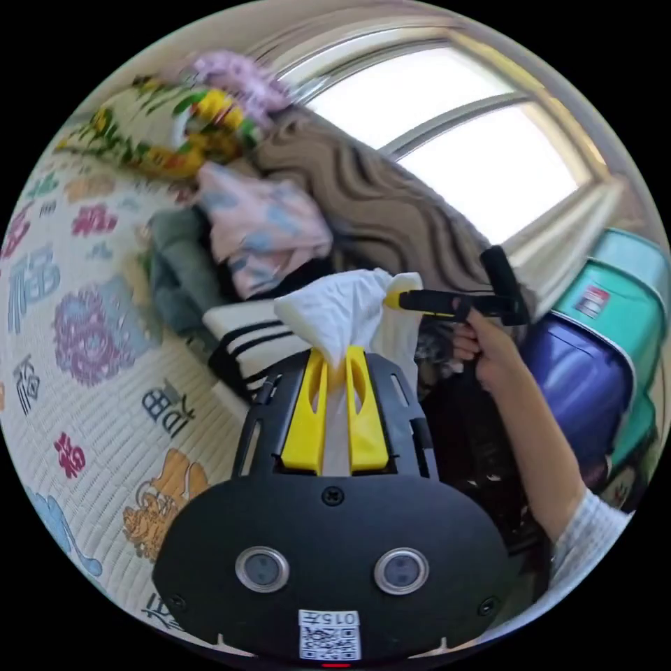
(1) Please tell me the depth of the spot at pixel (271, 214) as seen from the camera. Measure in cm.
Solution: 31.4 cm.
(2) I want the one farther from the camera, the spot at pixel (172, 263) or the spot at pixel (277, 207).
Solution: The spot at pixel (277, 207).
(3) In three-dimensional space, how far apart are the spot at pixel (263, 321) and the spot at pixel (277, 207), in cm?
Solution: 25.2 cm.
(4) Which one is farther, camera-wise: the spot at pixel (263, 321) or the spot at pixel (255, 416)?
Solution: The spot at pixel (263, 321).
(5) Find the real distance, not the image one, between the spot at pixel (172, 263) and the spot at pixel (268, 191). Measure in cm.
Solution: 25.5 cm.
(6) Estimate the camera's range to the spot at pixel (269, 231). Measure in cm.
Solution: 30.3 cm.
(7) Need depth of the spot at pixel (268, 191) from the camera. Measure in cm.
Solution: 34.5 cm.
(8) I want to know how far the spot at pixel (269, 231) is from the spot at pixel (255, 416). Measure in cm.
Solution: 33.4 cm.
